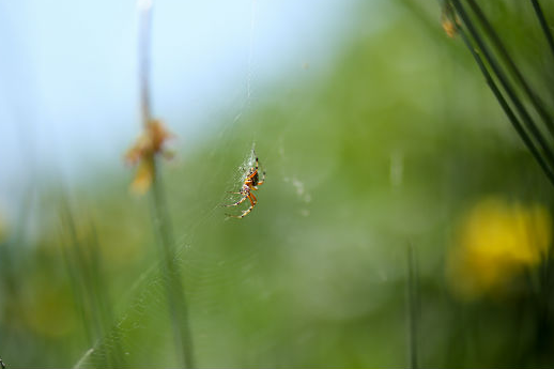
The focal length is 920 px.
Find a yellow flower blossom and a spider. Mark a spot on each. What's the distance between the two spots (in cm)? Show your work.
Yellow flower blossom: at (498, 245), depth ≈ 22.6 cm
Spider: at (248, 188), depth ≈ 18.6 cm
Difference across the image ≈ 6.3 cm
Depth difference = 22.6 - 18.6 = 4.0 cm
Straight-line distance = sqrt(difference across the image^2 + depth difference^2) = sqrt(6.3^2 + 4.0^2) = 7.5 cm
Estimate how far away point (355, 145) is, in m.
0.29
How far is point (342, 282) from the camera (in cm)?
26.1
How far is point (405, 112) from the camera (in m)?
0.30
